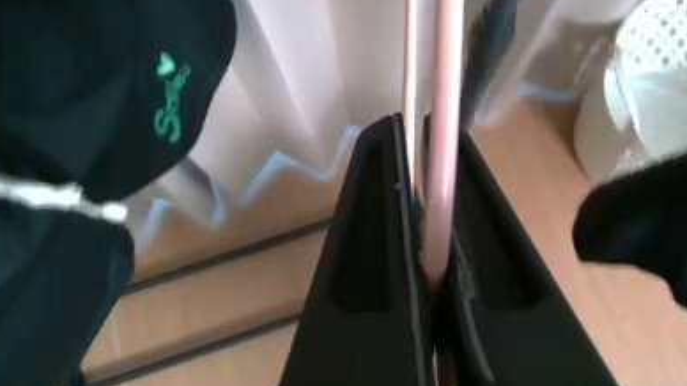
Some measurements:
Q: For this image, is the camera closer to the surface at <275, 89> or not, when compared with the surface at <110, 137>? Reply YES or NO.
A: NO.
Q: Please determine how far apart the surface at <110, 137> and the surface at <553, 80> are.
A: 102.8 cm.
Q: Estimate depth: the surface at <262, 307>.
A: 118.0 cm.
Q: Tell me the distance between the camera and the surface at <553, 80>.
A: 120.5 cm.
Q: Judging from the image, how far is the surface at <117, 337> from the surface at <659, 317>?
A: 107.2 cm.
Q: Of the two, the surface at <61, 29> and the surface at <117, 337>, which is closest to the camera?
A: The surface at <61, 29>.
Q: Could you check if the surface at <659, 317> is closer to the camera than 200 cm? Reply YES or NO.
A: YES.
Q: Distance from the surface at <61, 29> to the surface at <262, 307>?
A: 90.7 cm.
